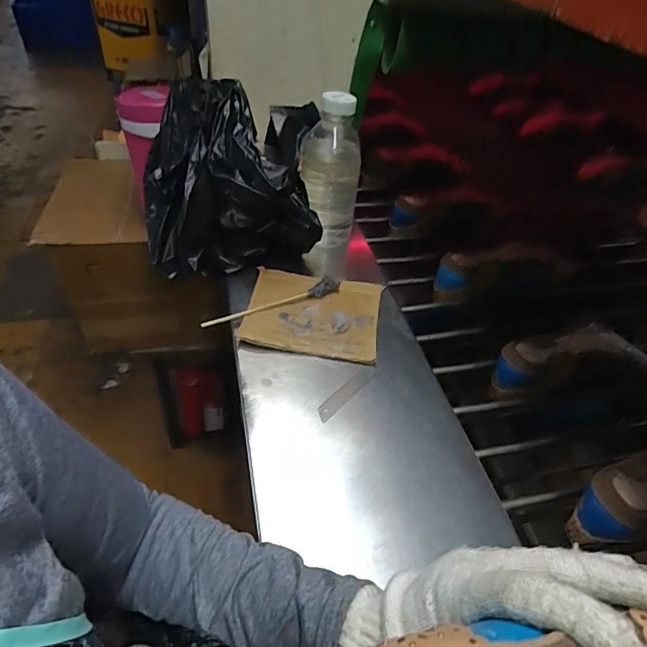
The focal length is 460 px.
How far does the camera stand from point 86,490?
25.6cm

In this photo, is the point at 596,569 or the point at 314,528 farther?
the point at 314,528

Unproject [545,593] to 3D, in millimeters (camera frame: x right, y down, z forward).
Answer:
(95, 115, 196)

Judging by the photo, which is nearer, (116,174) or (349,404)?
(349,404)

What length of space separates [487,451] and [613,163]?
2.995 ft

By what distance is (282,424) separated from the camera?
49.9 centimetres

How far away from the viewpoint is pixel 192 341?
102.1 cm

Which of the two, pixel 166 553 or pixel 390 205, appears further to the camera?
pixel 390 205

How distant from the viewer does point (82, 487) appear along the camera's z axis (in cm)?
25.4

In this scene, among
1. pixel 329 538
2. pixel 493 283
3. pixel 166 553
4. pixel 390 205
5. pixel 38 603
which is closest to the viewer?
pixel 38 603

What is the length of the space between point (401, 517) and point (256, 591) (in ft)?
0.611

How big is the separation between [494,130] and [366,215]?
69.5 cm

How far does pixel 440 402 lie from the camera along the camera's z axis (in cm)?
55.0

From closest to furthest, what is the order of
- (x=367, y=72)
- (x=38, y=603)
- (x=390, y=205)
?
(x=38, y=603), (x=367, y=72), (x=390, y=205)

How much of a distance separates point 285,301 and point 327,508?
28.5 centimetres

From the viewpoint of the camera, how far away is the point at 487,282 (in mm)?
747

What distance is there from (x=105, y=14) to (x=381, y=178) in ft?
3.955

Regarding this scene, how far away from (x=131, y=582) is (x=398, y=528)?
23.2 centimetres

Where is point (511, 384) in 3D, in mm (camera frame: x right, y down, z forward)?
(246, 81, 603)

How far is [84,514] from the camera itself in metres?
0.254

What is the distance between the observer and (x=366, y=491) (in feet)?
1.479

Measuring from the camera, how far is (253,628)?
0.933 ft

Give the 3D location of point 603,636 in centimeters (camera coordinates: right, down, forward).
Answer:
(11.1, 12.4, 18.2)
